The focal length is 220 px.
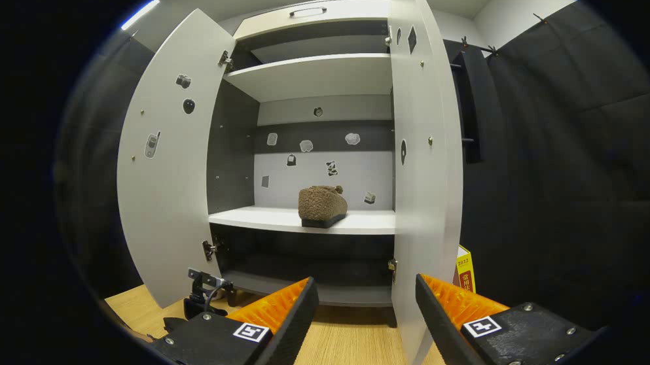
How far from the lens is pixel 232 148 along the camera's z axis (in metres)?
0.626

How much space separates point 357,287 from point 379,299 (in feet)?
0.267

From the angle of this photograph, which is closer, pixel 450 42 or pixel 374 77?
pixel 374 77

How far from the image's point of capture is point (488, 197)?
699 millimetres

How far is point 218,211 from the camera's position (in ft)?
1.886

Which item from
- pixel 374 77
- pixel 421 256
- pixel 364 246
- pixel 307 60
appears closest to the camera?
pixel 421 256

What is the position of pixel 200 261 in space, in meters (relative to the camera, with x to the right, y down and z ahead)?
(-0.338, 0.229, 0.439)

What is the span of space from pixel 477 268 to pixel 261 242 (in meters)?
0.957

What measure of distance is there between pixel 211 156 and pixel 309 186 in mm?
356

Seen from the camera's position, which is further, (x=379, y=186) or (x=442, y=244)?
(x=379, y=186)

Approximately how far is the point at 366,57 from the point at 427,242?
0.499 metres

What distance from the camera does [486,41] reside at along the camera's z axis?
0.965 meters

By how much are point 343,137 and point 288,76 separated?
0.304 metres

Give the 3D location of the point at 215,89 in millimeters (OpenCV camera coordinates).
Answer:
(-323, -286, 472)

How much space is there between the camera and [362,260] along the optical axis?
0.639 m

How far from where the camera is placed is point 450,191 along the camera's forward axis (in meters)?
0.138

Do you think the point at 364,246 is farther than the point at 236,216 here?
Yes

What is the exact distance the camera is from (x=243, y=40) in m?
0.495

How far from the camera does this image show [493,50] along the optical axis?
663mm

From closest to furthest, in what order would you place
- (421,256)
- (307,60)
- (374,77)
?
(421,256)
(307,60)
(374,77)

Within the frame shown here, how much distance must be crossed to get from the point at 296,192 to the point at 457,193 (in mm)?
645

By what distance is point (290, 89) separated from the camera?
641mm

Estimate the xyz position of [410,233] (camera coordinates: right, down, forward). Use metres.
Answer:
(0.115, 0.080, 0.262)
